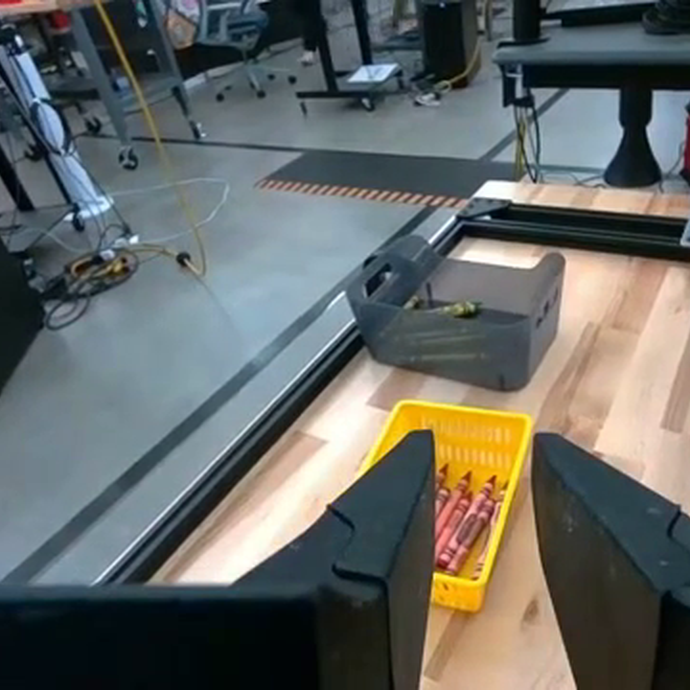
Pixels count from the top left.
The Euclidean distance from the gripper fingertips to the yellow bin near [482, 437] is 39.7 cm.
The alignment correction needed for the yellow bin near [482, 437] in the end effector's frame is 3.1 cm to the right and 18.2 cm down.
